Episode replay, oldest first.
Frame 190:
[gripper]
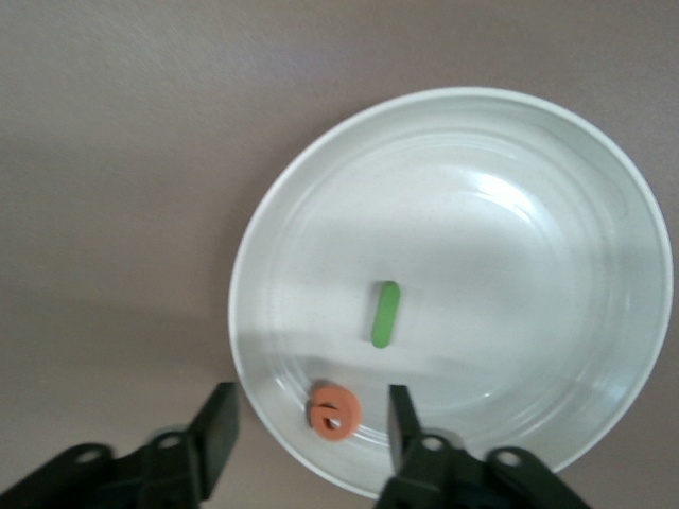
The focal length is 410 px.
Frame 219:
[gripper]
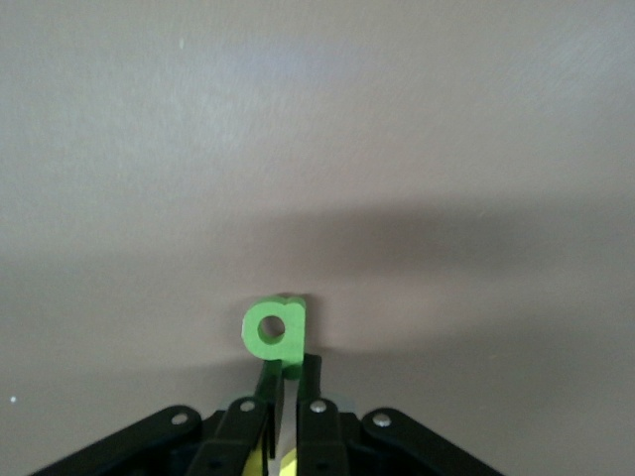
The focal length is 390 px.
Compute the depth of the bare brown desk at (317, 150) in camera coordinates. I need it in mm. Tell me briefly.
Close to 153 mm.
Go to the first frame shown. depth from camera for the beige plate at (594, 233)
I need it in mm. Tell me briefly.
I'd say 190 mm.
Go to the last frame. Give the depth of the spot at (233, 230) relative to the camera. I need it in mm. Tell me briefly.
Estimated at 159 mm.
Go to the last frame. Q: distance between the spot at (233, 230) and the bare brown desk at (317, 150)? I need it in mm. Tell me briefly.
About 48 mm apart.
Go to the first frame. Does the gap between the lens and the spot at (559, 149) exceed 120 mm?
Yes.
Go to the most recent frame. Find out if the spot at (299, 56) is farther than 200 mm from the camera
No.
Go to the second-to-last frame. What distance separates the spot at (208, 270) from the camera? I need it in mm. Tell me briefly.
Looks like 200 mm.
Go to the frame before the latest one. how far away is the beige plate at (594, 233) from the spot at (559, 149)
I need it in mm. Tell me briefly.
Best guess: 45 mm.
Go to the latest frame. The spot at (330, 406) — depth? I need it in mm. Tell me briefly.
118 mm or so.
